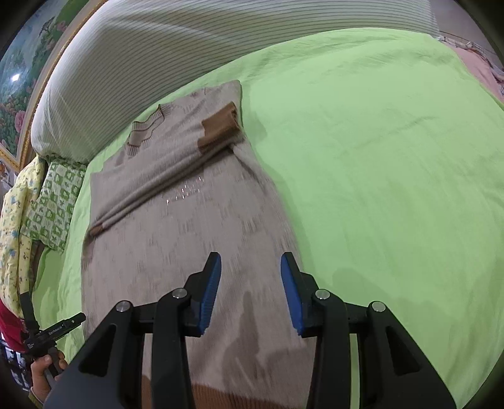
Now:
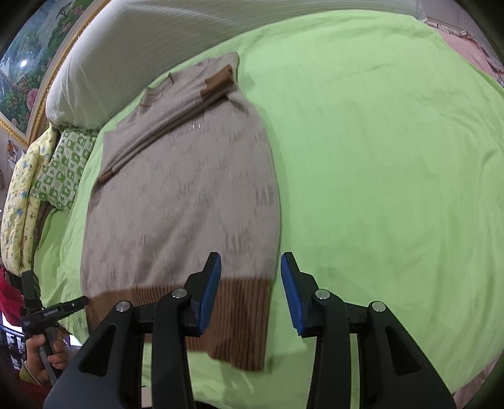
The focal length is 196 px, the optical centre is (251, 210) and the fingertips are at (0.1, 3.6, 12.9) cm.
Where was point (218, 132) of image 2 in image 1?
[224, 205]
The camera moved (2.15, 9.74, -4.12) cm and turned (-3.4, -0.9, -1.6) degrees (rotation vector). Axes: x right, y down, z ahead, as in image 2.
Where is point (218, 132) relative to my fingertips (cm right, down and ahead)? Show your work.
Match in image 1: (224, 205)
Lens distortion: too large to triangulate
Estimated depth ≈ 26.6 cm
Right of the camera ≈ -4.8 cm
Down from the camera ≈ -11.3 cm
From the fingertips = (right, down, depth) - fingertips = (-4.8, -11.3, 26.6) - (0.1, 3.6, 12.9) = (-4.9, -14.9, 13.7) cm
If I closed now, would that point be between the fingertips? no
